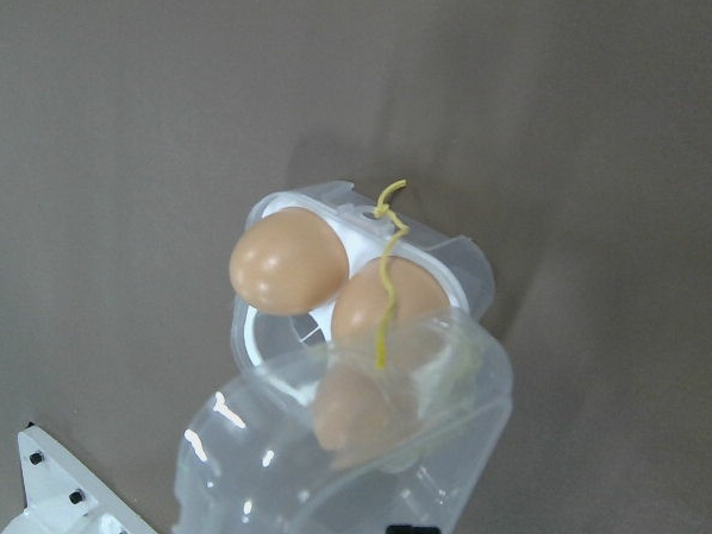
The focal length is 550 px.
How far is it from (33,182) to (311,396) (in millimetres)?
318

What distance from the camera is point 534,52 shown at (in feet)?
0.59

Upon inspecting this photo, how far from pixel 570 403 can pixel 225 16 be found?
0.22 m

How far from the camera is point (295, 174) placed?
255mm

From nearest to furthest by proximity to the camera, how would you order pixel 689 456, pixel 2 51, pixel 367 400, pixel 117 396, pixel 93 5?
pixel 367 400 → pixel 689 456 → pixel 93 5 → pixel 2 51 → pixel 117 396

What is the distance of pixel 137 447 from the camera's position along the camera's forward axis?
0.43 meters

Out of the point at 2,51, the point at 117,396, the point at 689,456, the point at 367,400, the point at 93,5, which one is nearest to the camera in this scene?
the point at 367,400

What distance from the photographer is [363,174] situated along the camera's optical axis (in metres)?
0.23

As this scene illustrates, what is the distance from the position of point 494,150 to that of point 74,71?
10.17 inches

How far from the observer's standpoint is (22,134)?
37.7cm

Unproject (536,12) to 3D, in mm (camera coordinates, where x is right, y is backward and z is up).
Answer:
(59, -177, 83)

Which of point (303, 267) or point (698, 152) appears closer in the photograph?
point (698, 152)

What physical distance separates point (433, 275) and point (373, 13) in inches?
4.05

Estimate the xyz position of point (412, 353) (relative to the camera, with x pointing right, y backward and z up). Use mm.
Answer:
(18, -172, -27)

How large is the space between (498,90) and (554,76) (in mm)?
19

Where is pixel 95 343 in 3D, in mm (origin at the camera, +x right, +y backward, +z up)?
(-192, -411, -56)

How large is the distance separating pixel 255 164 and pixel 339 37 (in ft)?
0.25

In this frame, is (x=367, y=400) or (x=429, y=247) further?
(x=429, y=247)

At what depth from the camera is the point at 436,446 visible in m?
0.18

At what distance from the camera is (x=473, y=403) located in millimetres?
175

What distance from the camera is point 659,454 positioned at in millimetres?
201

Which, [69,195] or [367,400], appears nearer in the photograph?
[367,400]

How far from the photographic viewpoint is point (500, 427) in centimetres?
22.9
